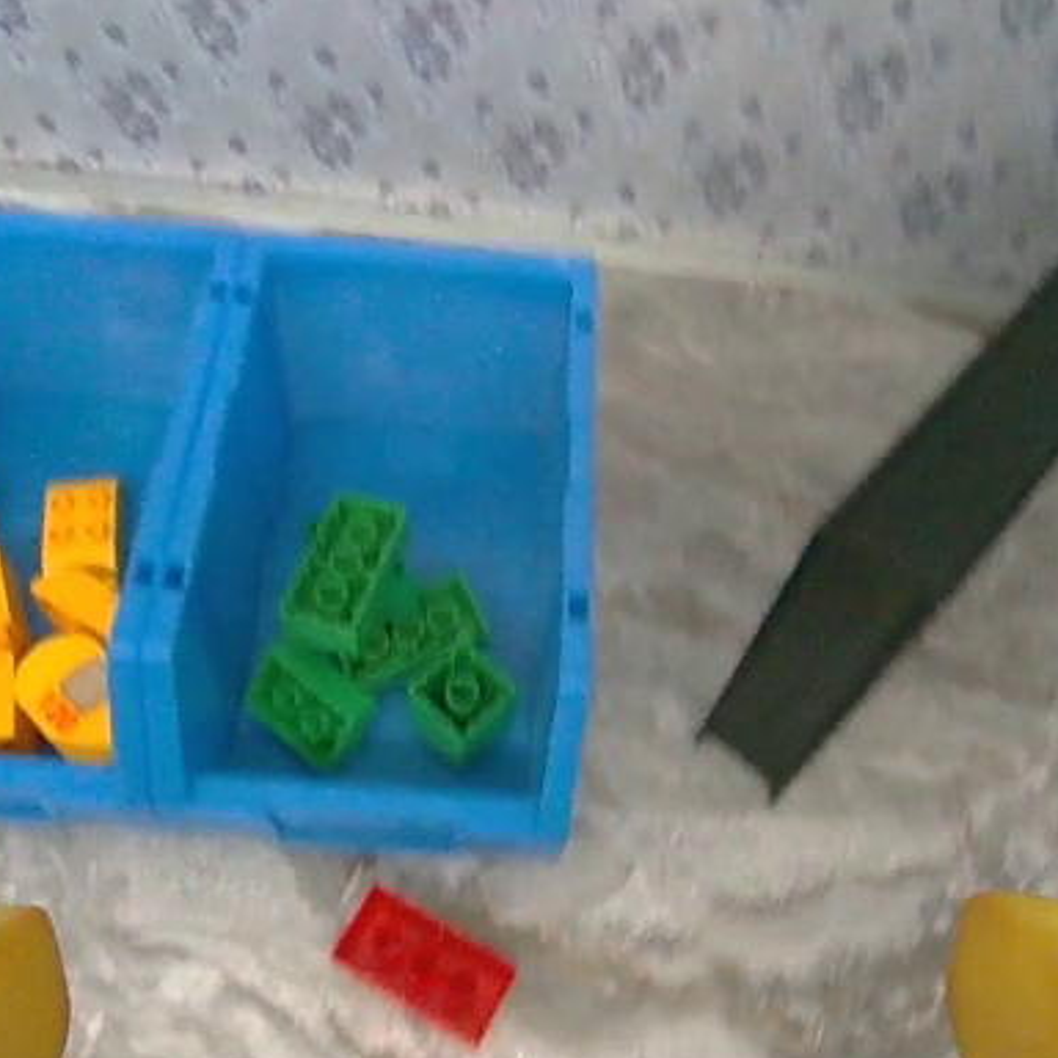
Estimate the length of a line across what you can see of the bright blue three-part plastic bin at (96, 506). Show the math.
True span ≈ 24.8 cm
Edge pixels: (73, 819), (118, 220)
Span in the image = sqrt((118 - 73)^2 + (819 - 220)^2) = 601 px
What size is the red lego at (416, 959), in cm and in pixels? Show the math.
True span ≈ 6.4 cm
Edge pixels: (350, 920), (498, 1007)
Span in the image = sqrt((498 - 350)^2 + (1007 - 920)^2) = 172 px
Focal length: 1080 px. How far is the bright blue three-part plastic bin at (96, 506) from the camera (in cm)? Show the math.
Depth = focal length * true span / span in the image = 1080 * 24.8 / 601 = 44.6 cm
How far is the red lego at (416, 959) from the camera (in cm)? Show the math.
Depth = focal length * true span / span in the image = 1080 * 6.4 / 172 = 40.2 cm
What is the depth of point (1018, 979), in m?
0.083
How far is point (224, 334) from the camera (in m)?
0.431
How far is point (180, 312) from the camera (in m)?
0.487
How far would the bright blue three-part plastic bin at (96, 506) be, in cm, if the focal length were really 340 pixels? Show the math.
Depth = focal length * true span / span in the image = 340 * 24.8 / 601 = 14.0 cm
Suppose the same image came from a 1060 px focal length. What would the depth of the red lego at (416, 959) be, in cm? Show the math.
Depth = focal length * true span / span in the image = 1060 * 6.4 / 172 = 39.4 cm
